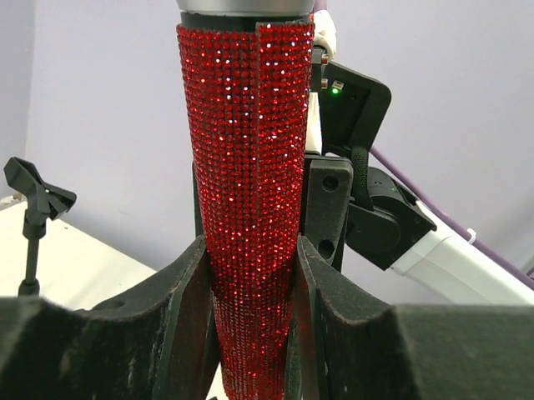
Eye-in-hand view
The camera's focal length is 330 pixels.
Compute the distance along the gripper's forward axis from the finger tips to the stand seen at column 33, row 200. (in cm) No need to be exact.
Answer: 15 centimetres
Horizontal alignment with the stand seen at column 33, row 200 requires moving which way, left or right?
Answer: left
